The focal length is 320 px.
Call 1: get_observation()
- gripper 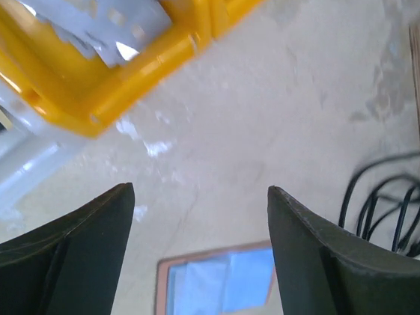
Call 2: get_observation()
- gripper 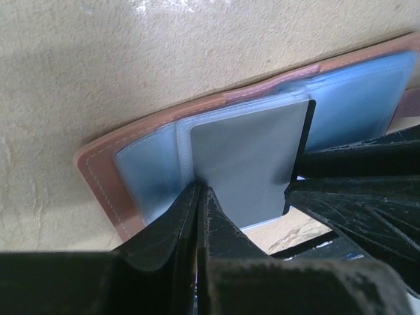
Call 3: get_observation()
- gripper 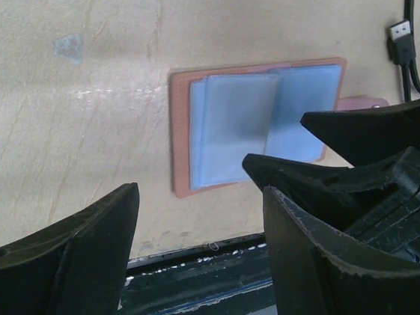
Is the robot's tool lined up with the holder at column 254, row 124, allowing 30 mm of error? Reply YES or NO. NO
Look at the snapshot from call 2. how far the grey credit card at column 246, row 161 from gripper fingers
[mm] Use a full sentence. The grey credit card at column 246, row 161 lies roughly 25 mm from the fingertips.
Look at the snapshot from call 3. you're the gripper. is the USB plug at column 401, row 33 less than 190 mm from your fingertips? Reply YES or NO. NO
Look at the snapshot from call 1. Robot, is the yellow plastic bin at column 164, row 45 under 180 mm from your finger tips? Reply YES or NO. YES
